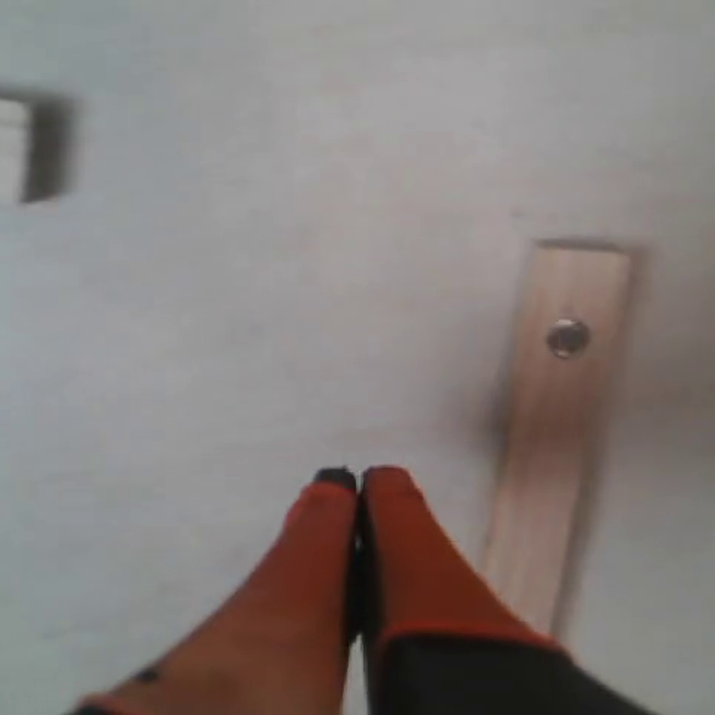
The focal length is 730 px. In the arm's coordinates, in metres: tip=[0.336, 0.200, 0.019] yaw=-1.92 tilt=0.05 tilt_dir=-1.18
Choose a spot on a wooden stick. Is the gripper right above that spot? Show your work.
Wooden stick: pixel (578, 283)
Going straight down, the gripper lands at: (354, 419)
Offset right in the image ≈ 0.046 m
Offset up in the image ≈ 0.029 m
Image right, in the arm's axes = (cos(yaw), sin(yaw)) = (cos(-1.92), sin(-1.92)) = (-0.342, -0.940)
Image up, in the arm's axes = (-sin(yaw), cos(yaw)) = (0.940, -0.342)
Move = offset right × image right + offset up × image up = 0.046 × (-0.342, -0.940) + 0.029 × (0.940, -0.342) = (0.012, -0.053) m
Goal = tip + move = (0.336, 0.200) + (0.012, -0.053) = (0.348, 0.147) m
Length of the move = √(0.012² + (-0.053)²) = 0.054 m
Lined up (within 0.02 m)? 0.054 ≥ 0.02, so no
